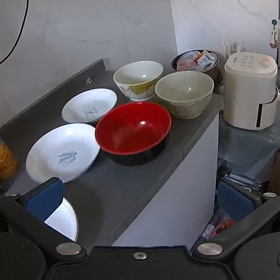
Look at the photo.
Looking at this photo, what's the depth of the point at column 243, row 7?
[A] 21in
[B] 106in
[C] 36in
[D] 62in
C
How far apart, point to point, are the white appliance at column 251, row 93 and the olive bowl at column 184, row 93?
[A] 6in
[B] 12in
B
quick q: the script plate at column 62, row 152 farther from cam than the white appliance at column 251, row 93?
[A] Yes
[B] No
B
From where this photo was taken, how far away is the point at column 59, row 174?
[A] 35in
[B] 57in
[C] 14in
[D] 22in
D
